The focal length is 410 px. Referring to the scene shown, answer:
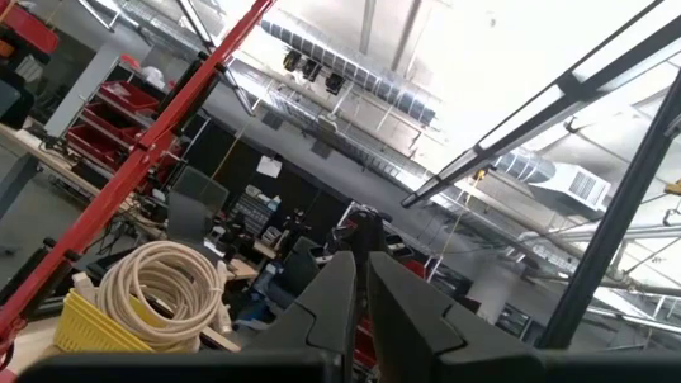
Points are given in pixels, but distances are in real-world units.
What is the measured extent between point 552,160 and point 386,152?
1628mm

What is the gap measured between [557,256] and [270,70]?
3.632m

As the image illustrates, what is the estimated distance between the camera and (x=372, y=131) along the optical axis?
4464 millimetres

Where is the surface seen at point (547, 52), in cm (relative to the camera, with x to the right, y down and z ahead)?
(127.2, -85.6, 258.6)

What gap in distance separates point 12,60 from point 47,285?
279.0 cm

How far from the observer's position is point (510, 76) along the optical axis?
9.623 ft

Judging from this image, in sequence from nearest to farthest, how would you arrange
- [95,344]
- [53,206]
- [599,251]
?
[95,344]
[599,251]
[53,206]

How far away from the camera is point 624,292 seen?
13.807ft

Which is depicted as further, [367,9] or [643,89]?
[367,9]

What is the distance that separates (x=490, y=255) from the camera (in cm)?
458.4

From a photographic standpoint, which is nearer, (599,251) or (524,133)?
(599,251)

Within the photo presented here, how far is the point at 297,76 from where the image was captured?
14.514 ft

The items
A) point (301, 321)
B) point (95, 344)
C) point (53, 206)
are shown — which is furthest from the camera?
point (53, 206)

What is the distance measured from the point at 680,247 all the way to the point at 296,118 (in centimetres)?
374.9

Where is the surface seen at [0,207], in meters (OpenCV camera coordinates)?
(-2.091, 0.097, 2.420)

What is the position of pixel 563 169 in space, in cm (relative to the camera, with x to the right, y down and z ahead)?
(185.7, -18.4, 348.2)

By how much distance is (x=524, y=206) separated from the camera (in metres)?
4.345

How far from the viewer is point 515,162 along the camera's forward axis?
3557 mm

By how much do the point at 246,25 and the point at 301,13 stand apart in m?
3.643

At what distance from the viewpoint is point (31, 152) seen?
6.676 ft

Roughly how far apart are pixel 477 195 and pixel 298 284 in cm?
210.4

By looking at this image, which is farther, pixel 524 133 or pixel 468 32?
pixel 468 32

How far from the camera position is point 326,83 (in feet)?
14.270
